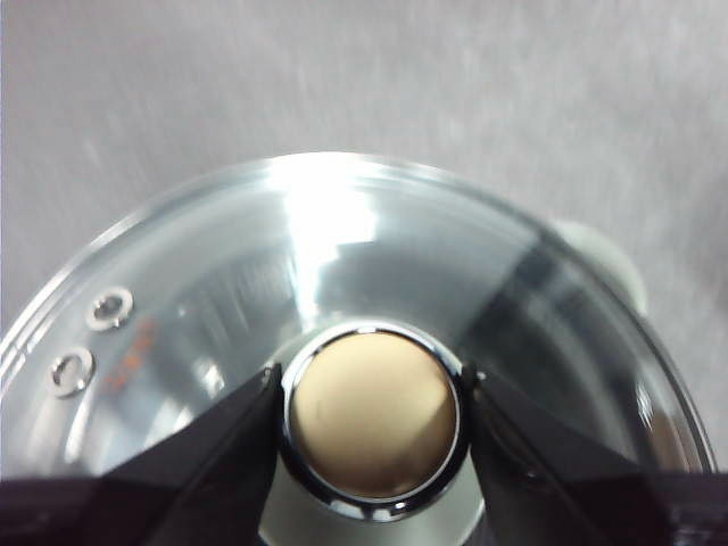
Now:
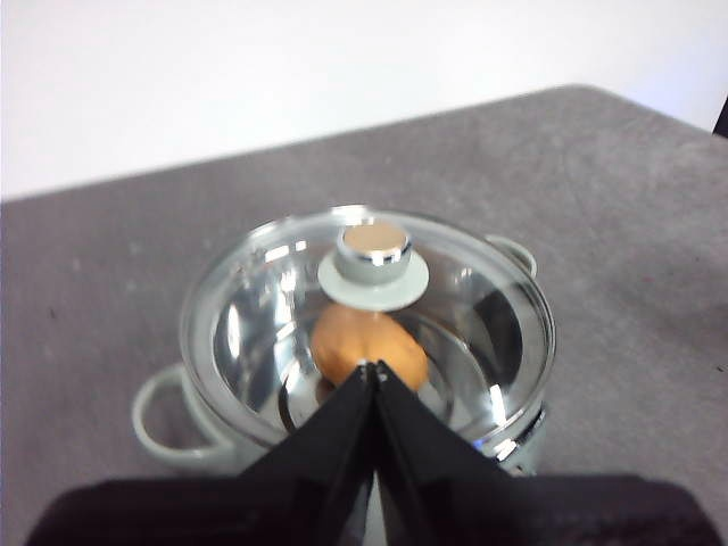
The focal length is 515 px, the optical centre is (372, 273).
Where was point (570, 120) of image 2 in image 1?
out of view
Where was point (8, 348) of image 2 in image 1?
out of view
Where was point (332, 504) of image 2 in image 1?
on the gripper
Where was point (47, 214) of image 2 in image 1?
out of view
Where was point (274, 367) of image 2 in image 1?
hidden
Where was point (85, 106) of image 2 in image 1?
out of view
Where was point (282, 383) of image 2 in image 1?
hidden
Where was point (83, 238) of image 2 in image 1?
out of view
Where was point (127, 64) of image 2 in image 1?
out of view
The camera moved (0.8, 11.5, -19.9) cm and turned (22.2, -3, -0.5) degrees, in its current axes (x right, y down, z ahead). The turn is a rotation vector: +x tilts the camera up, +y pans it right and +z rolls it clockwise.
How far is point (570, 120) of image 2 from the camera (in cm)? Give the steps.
Match in image 1: out of view, so can't triangulate
Depth ≈ 95.4 cm
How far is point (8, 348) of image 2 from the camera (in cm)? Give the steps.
Match in image 1: out of view, so can't triangulate
Depth ≈ 48.8 cm
